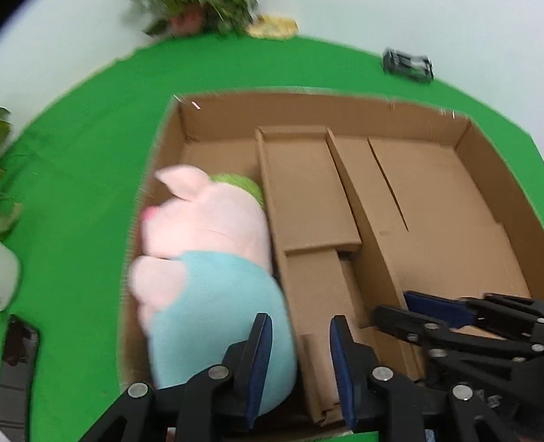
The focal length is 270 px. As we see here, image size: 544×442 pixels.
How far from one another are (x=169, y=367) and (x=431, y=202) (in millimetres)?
344

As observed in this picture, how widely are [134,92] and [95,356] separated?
22.64 inches

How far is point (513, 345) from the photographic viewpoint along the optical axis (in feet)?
0.268

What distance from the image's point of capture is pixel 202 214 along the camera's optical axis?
0.180 meters

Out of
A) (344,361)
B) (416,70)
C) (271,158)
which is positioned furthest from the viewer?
(416,70)

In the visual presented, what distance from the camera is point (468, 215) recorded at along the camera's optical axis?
0.304 metres

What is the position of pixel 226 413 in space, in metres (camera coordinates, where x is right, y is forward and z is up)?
(-0.014, 0.061, -0.053)

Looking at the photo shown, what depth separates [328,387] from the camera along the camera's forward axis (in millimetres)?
147

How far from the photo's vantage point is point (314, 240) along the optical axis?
0.223 m

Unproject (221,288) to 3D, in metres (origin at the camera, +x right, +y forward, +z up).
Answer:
(-0.029, 0.148, -0.038)

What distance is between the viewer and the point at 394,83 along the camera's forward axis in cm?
60.4

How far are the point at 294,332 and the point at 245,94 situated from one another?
0.291m

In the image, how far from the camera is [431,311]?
15.0 centimetres

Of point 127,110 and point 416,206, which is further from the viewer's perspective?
point 127,110

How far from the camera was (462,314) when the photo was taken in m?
0.129

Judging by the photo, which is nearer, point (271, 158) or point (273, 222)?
point (273, 222)

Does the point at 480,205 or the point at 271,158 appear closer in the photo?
the point at 271,158

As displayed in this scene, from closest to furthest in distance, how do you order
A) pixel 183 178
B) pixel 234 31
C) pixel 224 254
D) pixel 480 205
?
pixel 224 254 < pixel 183 178 < pixel 480 205 < pixel 234 31

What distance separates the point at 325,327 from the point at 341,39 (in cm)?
98.7

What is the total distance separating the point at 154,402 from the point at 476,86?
1066 mm

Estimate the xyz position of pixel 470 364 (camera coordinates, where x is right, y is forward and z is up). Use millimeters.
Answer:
(88, 83, -63)

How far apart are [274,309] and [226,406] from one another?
9.4cm

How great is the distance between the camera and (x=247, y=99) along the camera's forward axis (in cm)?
32.9
